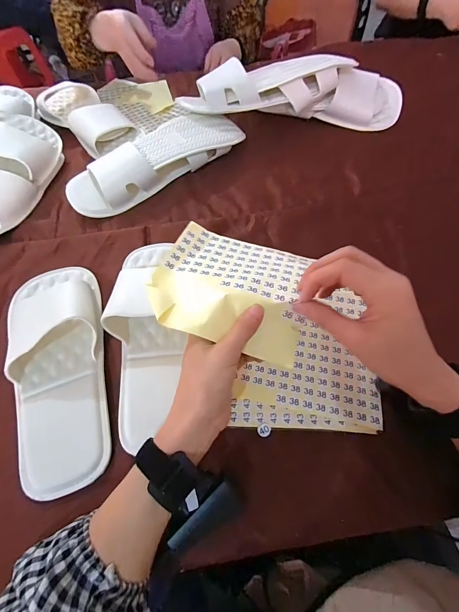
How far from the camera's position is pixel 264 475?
0.29m

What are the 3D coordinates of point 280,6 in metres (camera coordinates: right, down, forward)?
(0.187, -1.090, 1.073)

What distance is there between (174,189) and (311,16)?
1.11 metres

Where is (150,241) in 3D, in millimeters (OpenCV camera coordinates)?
(-123, -100, 458)

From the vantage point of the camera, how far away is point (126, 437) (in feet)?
0.96

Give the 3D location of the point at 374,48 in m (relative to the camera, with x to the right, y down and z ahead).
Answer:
(0.476, -0.845, 0.969)

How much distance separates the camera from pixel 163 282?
0.993 ft

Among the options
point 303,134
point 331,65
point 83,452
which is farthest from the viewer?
point 303,134

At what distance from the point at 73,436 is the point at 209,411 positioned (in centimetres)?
15.9

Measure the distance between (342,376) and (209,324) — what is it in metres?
0.17

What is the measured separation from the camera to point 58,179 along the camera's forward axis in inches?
21.35

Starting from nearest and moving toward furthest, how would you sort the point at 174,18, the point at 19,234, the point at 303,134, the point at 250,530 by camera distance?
the point at 250,530, the point at 19,234, the point at 303,134, the point at 174,18

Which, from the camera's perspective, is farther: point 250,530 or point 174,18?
point 174,18

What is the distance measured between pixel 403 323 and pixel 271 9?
139.1 centimetres

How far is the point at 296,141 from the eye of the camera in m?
0.58

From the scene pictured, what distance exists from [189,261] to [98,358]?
15.8 centimetres

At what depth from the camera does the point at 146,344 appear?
0.35 m

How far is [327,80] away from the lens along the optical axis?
1.742ft

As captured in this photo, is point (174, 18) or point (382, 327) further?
point (174, 18)

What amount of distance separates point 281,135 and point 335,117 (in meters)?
0.11

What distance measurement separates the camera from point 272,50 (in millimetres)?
1073

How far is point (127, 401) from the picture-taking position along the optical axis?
31.6 cm

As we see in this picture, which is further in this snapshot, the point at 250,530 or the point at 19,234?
the point at 19,234
